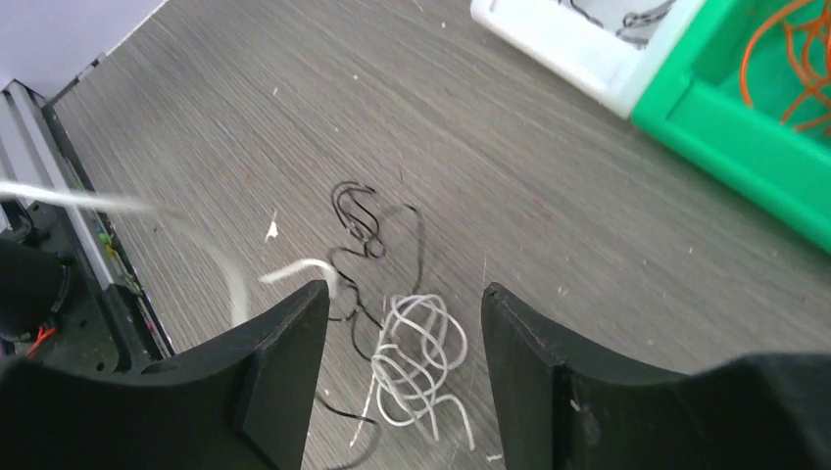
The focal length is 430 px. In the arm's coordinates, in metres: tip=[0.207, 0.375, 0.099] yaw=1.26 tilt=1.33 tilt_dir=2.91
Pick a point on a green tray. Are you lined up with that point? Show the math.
Green tray: pixel (768, 161)
Where the gripper would land if it went straight down: (452, 339)
Error right in the picture ≈ 0.143 m
Error up in the picture ≈ 0.053 m
Picture right, in the arm's axes = (cos(yaw), sin(yaw)) = (cos(1.26), sin(1.26)) = (0.306, 0.952)
Picture up, in the arm's axes = (-sin(yaw), cos(yaw)) = (-0.952, 0.306)
Move = error right × picture right + error up × picture up = 0.143 × (0.306, 0.952) + 0.053 × (-0.952, 0.306) = (-0.007, 0.152) m
New position = tip + move = (0.207, 0.375) + (-0.007, 0.152) = (0.200, 0.527) m
Length of the move = √((-0.007)² + 0.152²) = 0.152 m
Lined up (within 0.02 m)? 0.152 ≥ 0.02, so no
